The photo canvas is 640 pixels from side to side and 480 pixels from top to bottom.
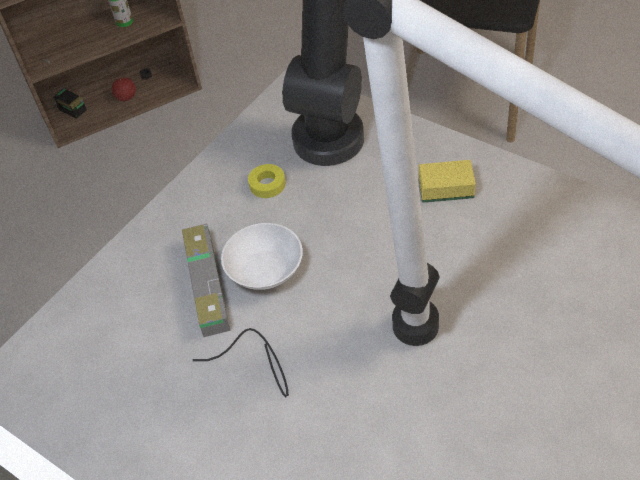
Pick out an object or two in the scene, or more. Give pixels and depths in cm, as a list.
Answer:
- bowl (262, 256): 143.8 cm

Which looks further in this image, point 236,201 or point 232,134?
point 232,134

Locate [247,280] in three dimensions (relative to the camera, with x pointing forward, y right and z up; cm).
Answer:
(140.7, -11.5, -6.4)

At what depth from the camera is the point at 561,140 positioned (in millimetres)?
2825

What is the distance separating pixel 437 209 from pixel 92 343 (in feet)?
1.95

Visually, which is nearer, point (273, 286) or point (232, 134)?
point (273, 286)

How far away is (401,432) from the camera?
1221 millimetres

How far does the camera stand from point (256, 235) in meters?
1.44

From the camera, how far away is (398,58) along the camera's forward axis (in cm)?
93.2

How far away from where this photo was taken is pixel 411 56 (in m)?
3.16

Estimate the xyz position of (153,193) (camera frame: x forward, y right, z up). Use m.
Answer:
(2.844, -0.535, 0.150)

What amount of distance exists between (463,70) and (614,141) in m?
0.16

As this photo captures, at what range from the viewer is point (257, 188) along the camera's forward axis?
1.51m

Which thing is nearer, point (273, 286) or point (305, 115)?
point (273, 286)

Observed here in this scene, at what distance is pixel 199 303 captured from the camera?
135.0cm

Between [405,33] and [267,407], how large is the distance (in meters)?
0.61

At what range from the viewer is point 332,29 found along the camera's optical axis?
141.0 centimetres

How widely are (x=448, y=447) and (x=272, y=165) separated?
59.6 centimetres
